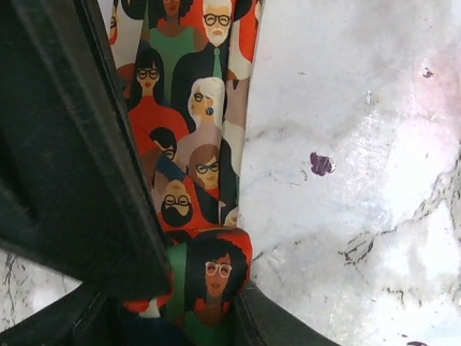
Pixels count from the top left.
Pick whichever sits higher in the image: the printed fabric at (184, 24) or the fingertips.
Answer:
the printed fabric at (184, 24)
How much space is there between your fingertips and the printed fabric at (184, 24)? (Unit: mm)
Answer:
85
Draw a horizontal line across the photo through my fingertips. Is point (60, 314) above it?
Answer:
no
